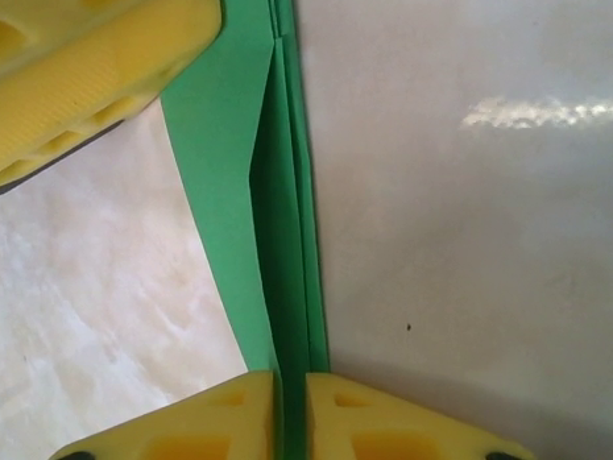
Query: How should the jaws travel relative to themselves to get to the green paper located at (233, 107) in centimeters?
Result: 1 cm to the left / 5 cm up / 2 cm forward
